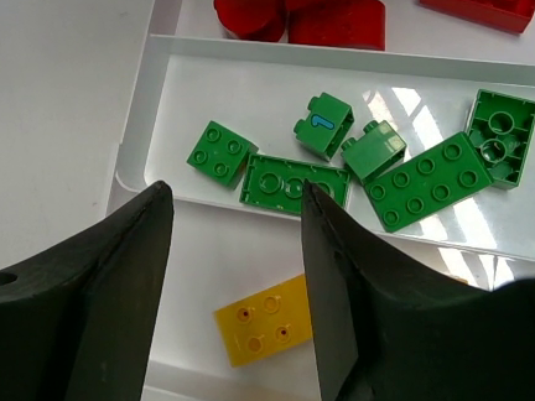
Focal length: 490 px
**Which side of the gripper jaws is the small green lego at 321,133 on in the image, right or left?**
Right.

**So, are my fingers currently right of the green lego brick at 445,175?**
No.

